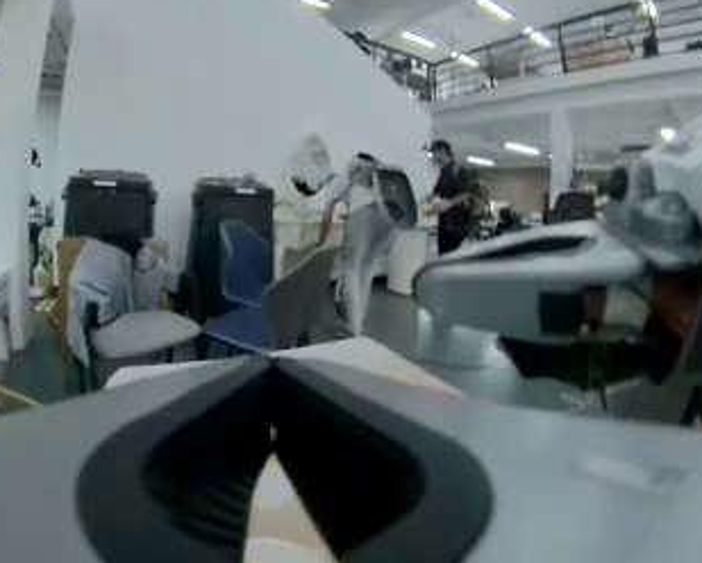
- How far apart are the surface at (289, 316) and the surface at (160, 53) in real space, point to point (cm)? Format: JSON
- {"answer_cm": 241.9}
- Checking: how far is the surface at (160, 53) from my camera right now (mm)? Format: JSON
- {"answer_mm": 2025}
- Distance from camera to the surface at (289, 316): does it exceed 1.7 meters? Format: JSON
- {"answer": false}
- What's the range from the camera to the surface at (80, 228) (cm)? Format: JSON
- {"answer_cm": 155.6}
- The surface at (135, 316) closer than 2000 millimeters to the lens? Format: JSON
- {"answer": true}
